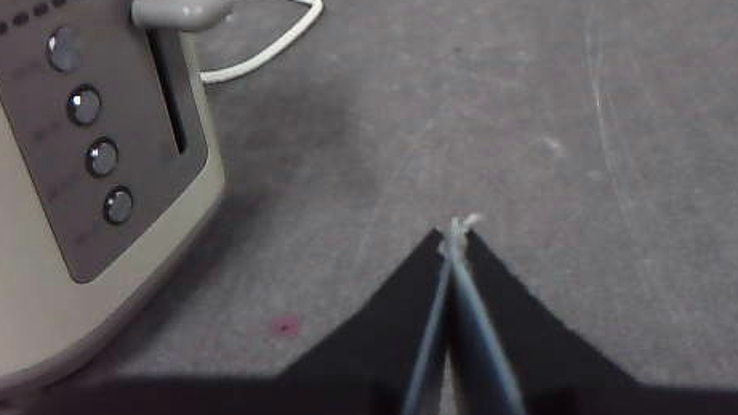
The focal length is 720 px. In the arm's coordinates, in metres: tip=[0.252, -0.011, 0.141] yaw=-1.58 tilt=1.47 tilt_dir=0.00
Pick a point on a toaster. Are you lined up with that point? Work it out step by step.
Toaster: pixel (50, 88)
Where the gripper would land if lowered vertically: below the picture
Offset right in the picture ≈ -0.129 m
Offset up in the picture ≈ 0.094 m
Picture right, in the arm's axes = (cos(yaw), sin(yaw)) = (cos(-1.58), sin(-1.58)) = (-0.009, -1.000)
Picture up, in the arm's axes = (-sin(yaw), cos(yaw)) = (1.000, -0.009)
Move = offset right × picture right + offset up × picture up = -0.129 × (-0.009, -1.000) + 0.094 × (1.000, -0.009) = (0.095, 0.128) m
Target = tip + move = (0.252, -0.011) + (0.095, 0.128) = (0.347, 0.117) m
Distance to move = √(0.095² + 0.128²) = 0.159 m
Lined up (within 0.02 m)? 0.159 ≥ 0.02, so no
